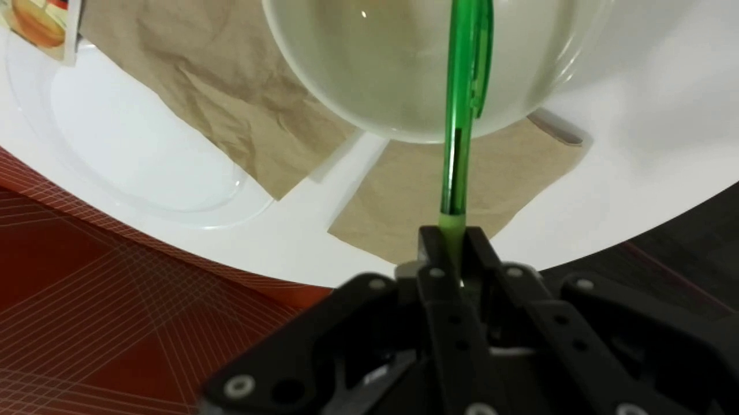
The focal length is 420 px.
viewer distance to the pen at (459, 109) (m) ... 0.141
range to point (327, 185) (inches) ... 12.2
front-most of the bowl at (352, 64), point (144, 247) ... bowl at (352, 64)
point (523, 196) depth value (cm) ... 28.7
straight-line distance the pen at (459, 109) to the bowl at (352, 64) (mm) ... 81
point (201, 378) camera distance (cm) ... 78.8
